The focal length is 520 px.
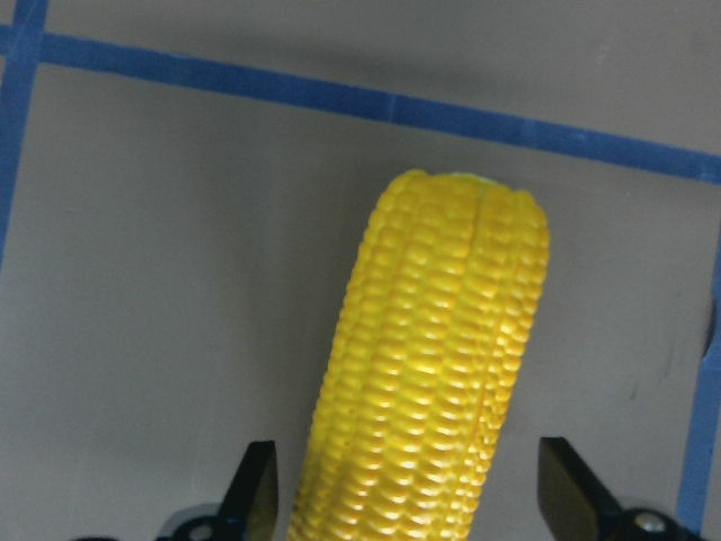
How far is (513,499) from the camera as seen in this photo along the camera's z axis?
11.9cm

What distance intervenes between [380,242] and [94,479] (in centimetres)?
11.9

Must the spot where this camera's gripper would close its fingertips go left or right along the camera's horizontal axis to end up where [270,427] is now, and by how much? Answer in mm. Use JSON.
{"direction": "left", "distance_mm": 42}

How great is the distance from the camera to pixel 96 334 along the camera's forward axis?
0.163 meters

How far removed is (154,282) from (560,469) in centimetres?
12.9

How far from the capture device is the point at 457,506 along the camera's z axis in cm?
12.7

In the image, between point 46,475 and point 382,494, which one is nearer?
point 382,494

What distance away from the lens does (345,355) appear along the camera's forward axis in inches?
5.26

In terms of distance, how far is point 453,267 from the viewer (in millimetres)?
124

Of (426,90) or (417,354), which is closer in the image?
(417,354)

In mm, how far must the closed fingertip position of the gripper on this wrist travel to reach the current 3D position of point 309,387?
37

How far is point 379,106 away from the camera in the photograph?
0.555 ft

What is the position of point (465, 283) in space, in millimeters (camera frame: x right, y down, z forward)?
(24, 3, 125)

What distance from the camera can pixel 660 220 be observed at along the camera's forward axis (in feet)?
0.574

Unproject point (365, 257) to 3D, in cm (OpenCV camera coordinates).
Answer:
(0.0, -0.3, 13.7)

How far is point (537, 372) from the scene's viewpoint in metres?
0.172

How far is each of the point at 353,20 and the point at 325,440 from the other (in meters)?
0.129

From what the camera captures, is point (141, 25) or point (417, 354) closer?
point (417, 354)

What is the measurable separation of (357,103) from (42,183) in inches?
4.02

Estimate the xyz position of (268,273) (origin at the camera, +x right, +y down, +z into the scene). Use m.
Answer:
(-0.031, 0.001, 0.167)

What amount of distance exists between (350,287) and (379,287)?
0.012m

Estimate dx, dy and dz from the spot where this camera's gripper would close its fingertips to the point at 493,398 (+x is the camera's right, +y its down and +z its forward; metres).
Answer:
(0.020, -0.026, -0.031)

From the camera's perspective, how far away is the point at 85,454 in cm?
16.3

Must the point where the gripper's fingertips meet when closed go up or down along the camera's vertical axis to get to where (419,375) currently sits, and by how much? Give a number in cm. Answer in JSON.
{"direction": "up", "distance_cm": 3.3}

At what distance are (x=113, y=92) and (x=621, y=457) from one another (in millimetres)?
203
